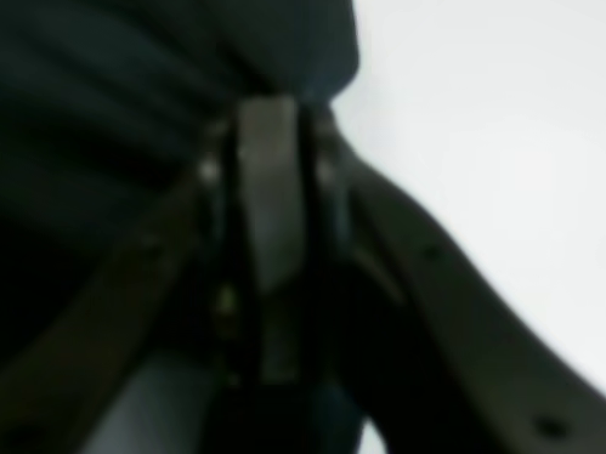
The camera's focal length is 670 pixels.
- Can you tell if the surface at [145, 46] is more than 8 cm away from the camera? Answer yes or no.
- yes
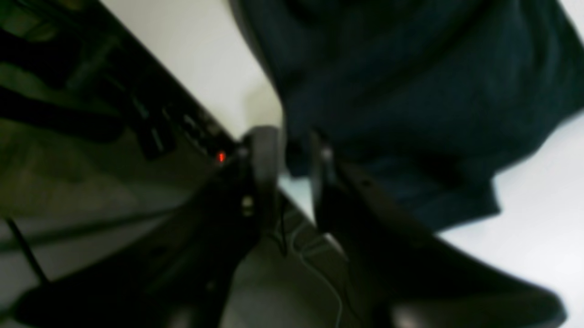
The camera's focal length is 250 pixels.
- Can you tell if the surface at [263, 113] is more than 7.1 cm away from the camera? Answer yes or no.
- yes
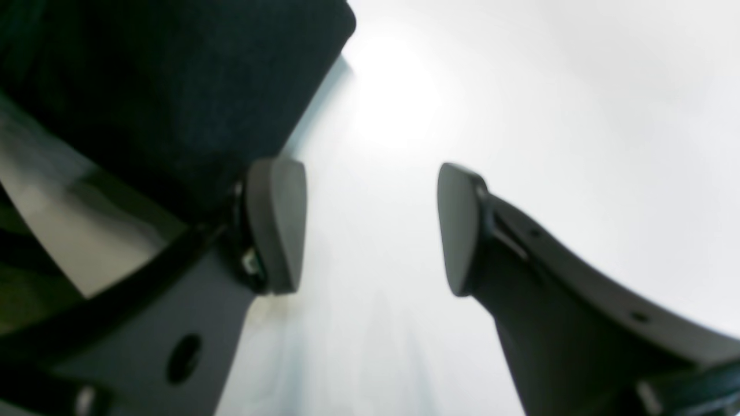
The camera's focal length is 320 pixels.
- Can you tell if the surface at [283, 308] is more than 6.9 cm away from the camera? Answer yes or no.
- yes
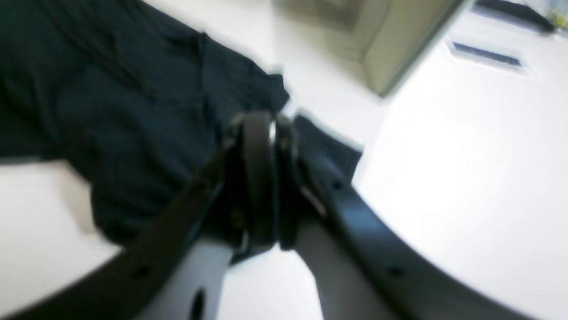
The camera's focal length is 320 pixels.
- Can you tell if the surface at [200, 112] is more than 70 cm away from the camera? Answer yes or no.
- no
